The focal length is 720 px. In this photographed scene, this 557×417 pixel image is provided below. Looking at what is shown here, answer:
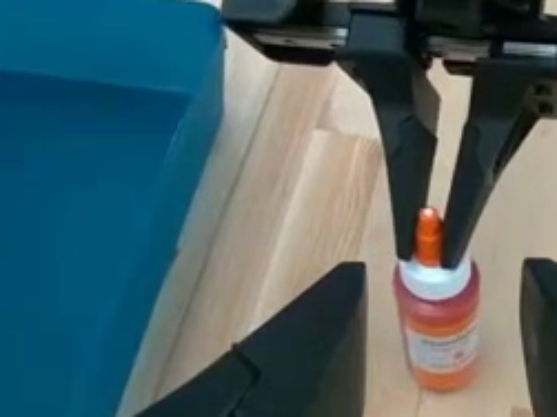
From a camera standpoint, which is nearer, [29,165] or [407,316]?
[407,316]

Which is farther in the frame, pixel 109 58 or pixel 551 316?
pixel 109 58

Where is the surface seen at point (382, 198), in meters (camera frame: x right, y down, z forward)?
(0.059, -0.006, 0.402)

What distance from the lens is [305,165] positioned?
1.375ft

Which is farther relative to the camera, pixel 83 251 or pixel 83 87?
pixel 83 87

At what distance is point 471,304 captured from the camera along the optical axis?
277 millimetres

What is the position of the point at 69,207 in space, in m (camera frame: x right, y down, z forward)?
(-0.112, -0.001, 0.415)

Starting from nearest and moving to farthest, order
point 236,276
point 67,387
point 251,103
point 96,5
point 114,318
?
point 114,318
point 67,387
point 236,276
point 96,5
point 251,103

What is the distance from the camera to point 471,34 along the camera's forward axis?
24.9cm

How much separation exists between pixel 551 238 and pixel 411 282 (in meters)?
0.148

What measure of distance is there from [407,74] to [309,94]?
20.4cm

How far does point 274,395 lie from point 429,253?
8.00 inches

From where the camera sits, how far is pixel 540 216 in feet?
1.269

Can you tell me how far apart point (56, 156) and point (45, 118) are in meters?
0.032

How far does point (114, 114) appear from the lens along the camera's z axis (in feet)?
1.482

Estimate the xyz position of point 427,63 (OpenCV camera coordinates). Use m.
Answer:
(0.057, -0.055, 0.267)

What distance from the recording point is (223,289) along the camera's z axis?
37.8 cm

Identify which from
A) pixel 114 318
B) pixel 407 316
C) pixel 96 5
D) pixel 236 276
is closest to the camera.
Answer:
pixel 407 316

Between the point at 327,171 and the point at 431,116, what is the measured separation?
0.483 ft

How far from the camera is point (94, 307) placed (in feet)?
1.240

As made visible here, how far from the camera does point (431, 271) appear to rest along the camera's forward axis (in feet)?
0.872

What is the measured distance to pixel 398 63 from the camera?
0.249 m

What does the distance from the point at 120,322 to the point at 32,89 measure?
21.1 cm
